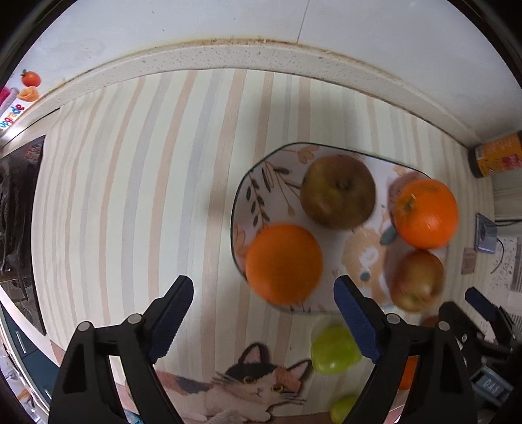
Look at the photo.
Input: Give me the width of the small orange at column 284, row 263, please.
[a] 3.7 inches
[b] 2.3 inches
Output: [b] 2.3 inches
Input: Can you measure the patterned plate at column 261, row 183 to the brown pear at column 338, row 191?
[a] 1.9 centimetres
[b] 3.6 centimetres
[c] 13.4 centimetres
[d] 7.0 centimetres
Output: [d] 7.0 centimetres
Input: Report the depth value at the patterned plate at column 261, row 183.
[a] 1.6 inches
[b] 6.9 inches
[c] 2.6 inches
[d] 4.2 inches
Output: [b] 6.9 inches
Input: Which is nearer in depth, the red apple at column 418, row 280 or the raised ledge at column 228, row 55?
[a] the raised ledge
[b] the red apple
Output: [b] the red apple
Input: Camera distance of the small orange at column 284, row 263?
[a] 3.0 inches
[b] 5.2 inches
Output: [b] 5.2 inches
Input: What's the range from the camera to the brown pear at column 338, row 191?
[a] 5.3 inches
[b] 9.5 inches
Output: [a] 5.3 inches
